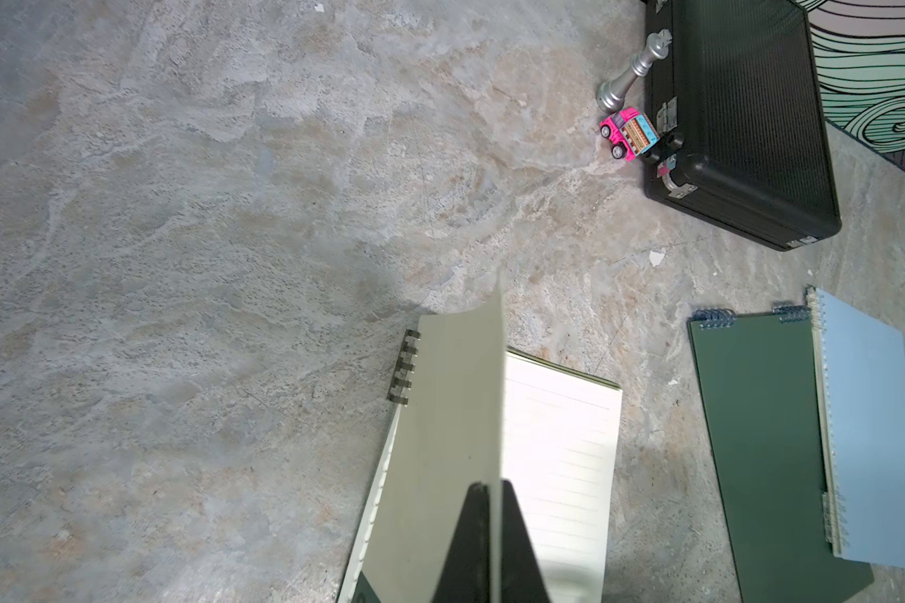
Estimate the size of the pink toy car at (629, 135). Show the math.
True size ~ 4.4 cm
Edge pixels: (615, 113), (640, 153)
Size in pixels = sqrt((640 - 615)**2 + (153 - 113)**2) = 47 px
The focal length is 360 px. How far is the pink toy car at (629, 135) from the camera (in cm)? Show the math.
Depth = focal length * true size / size in pixels = 360 * 4.4 / 47 = 33.7 cm
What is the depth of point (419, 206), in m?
0.276
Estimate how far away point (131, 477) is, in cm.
18.6
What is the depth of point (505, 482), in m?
0.093
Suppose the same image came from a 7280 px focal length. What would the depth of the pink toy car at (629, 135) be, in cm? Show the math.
Depth = focal length * true size / size in pixels = 7280 * 4.4 / 47 = 681.5 cm
